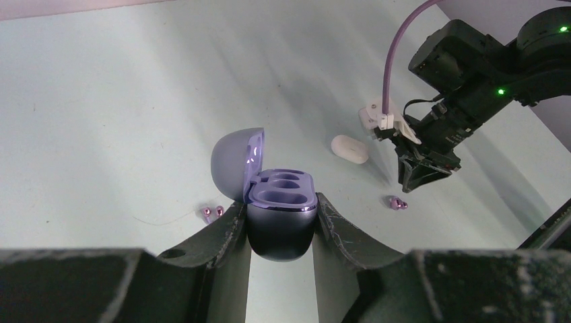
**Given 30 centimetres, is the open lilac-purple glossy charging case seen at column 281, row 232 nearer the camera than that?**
Yes.

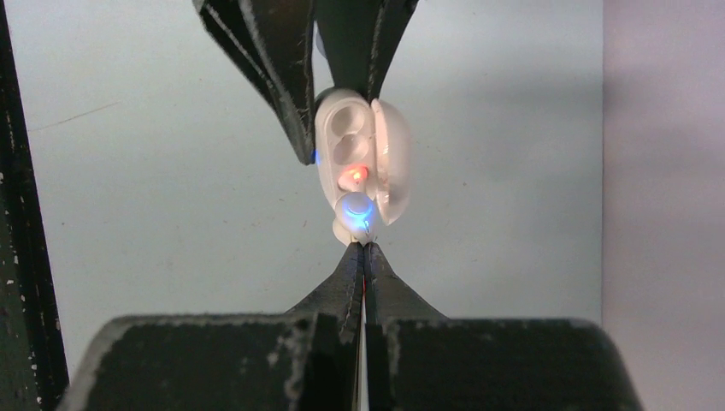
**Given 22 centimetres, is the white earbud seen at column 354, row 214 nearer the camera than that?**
Yes.

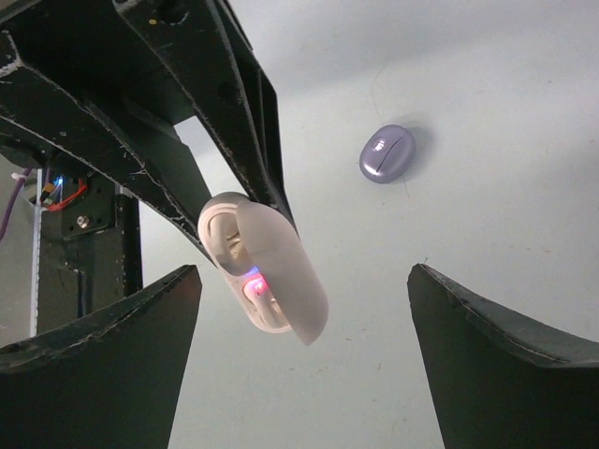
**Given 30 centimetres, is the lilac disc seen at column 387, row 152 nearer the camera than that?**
No.

